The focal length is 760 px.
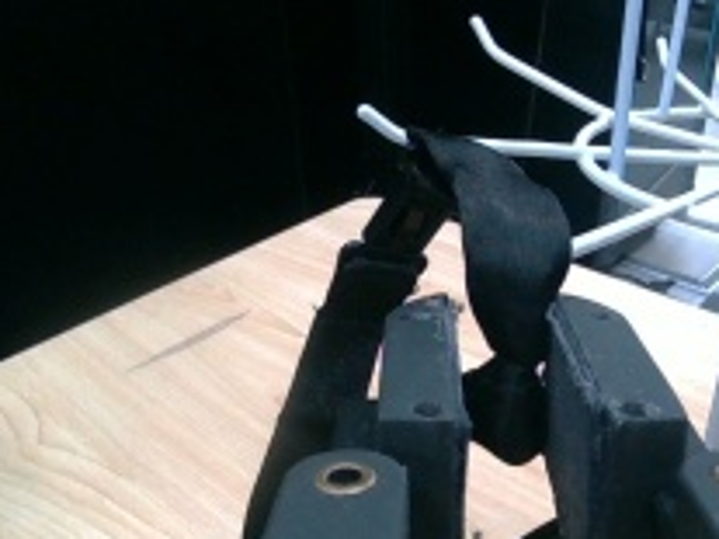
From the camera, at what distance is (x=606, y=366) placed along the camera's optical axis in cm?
8.1

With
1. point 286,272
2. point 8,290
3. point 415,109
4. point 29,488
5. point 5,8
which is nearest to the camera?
point 29,488

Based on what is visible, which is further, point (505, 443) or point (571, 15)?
point (571, 15)

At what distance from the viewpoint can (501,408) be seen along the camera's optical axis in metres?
0.10

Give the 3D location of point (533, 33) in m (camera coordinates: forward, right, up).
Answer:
(1.321, 0.306, 0.411)

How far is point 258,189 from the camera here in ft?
4.64

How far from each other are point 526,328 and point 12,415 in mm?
416

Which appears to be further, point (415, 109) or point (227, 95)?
point (415, 109)

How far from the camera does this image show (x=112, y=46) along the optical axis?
3.660ft

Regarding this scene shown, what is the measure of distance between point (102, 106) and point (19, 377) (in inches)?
28.76

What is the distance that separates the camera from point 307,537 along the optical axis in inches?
2.49

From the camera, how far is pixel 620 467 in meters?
0.07

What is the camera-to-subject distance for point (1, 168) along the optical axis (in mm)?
1037

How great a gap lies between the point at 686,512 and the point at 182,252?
1.28 metres

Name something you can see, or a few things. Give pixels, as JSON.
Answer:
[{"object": "white hook", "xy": [387, 126]}]

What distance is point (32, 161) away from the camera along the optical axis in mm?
1068

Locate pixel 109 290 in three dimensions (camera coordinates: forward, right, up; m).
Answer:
(1.210, -0.381, -0.035)

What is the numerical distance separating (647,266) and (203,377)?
151.2 centimetres
